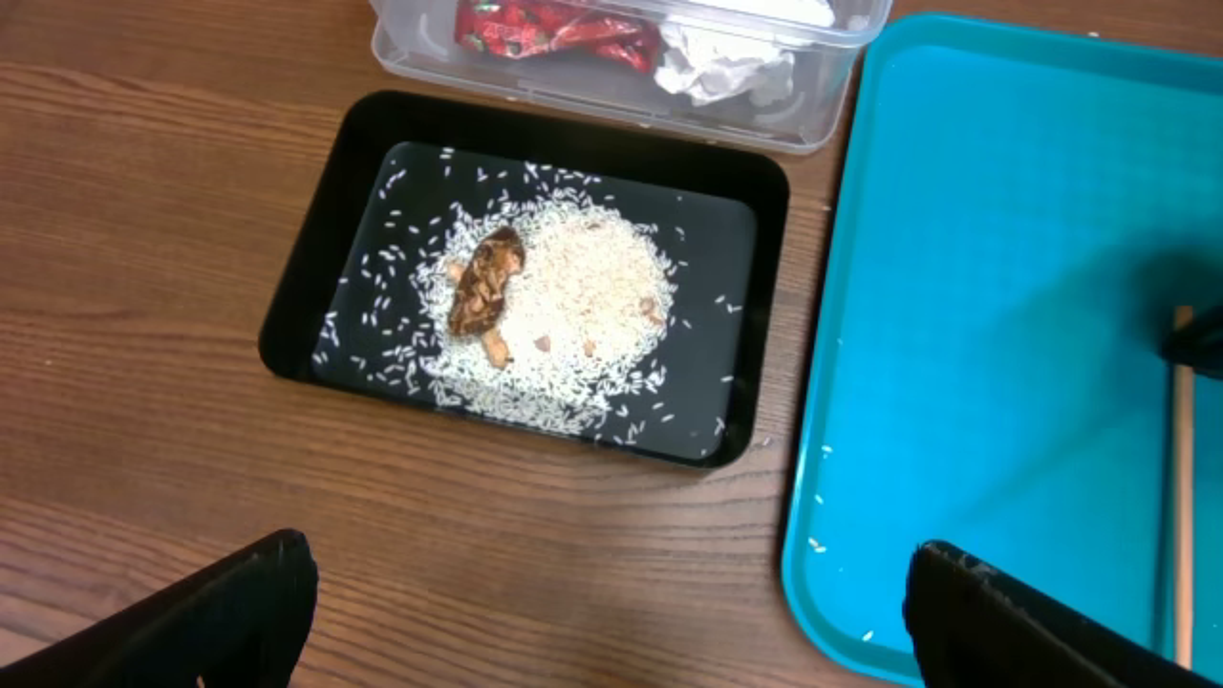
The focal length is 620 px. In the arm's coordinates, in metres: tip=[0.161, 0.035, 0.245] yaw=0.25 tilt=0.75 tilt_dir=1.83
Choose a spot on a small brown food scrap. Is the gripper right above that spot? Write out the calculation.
Small brown food scrap: at (499, 258)
Spot straight below the gripper: (617, 544)
Offset right in the image ≈ -0.070 m
Offset up in the image ≈ 0.160 m
Image right, in the arm's axes = (cos(yaw), sin(yaw)) = (cos(0.25), sin(0.25)) = (0.969, 0.247)
Image up, in the arm's axes = (-sin(yaw), cos(yaw)) = (-0.247, 0.969)
Move = offset right * image right + offset up * image up = -0.070 * (0.969, 0.247) + 0.160 * (-0.247, 0.969) = (-0.107, 0.138) m
New position = tip + move = (0.161, 0.035) + (-0.107, 0.138) = (0.054, 0.173) m
Length of the move = sqrt((-0.107)^2 + 0.138^2) = 0.175 m
Lined up (within 0.02 m)? 0.175 >= 0.02, so no
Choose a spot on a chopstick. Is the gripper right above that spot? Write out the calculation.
Chopstick: at (1181, 373)
Spot straight below the gripper: (617, 544)
Offset right in the image ≈ 0.321 m
Offset up in the image ≈ 0.093 m
Image right, in the arm's axes = (cos(yaw), sin(yaw)) = (cos(0.25), sin(0.25)) = (0.969, 0.247)
Image up, in the arm's axes = (-sin(yaw), cos(yaw)) = (-0.247, 0.969)
Move = offset right * image right + offset up * image up = 0.321 * (0.969, 0.247) + 0.093 * (-0.247, 0.969) = (0.288, 0.169) m
New position = tip + move = (0.161, 0.035) + (0.288, 0.169) = (0.449, 0.204) m
Length of the move = sqrt(0.288^2 + 0.169^2) = 0.334 m
Lined up (within 0.02 m)? 0.334 >= 0.02, so no
